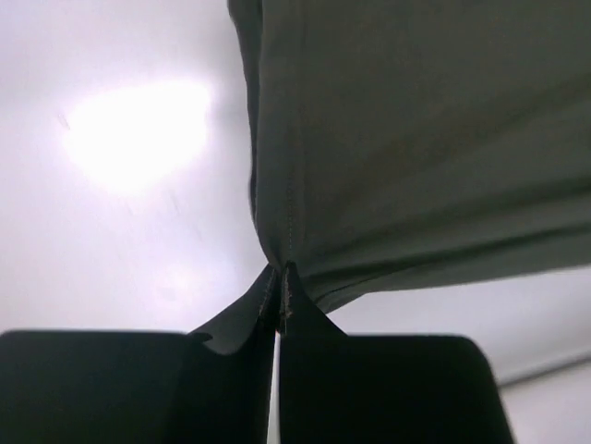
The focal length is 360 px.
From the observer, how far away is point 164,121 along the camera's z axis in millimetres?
286

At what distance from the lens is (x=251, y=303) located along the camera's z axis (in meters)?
0.097

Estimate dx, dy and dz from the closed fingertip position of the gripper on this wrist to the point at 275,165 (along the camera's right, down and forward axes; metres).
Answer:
(-0.009, -0.062, 0.122)

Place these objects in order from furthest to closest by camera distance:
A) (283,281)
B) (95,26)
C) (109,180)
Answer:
(109,180) > (95,26) > (283,281)

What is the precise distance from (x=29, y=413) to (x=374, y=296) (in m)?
0.365

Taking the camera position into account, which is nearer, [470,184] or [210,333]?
[210,333]

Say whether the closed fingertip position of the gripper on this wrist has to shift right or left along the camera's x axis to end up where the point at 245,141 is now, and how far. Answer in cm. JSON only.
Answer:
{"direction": "left", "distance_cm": 3.6}

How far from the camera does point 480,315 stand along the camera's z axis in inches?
15.98

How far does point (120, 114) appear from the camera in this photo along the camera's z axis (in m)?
0.279

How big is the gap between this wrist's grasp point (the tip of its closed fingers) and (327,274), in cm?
15.4

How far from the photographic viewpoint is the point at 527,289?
0.402 m

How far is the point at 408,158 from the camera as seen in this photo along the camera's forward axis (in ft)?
0.940

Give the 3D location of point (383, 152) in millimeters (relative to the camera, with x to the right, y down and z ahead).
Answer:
(69, -57, 282)

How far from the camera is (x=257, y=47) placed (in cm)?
26.3

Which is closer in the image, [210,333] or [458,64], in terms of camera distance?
[210,333]

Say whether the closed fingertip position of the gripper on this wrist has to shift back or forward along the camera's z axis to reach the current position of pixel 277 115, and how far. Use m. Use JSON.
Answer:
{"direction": "forward", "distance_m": 0.116}

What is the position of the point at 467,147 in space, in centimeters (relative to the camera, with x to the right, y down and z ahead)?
(13.8, -6.3, 29.0)

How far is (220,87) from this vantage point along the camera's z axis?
0.282 m

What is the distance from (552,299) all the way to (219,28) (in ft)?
1.459

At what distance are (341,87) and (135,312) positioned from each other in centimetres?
27.3

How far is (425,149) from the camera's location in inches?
11.28

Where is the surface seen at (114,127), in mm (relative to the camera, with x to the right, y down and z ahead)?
(-142, -77, 282)

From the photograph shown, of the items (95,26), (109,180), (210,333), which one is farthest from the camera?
(109,180)

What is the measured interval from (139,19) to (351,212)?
21.0 cm

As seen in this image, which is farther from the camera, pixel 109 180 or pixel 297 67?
pixel 109 180

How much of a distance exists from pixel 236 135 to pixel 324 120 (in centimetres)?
7.5

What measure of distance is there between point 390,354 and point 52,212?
34.1 centimetres
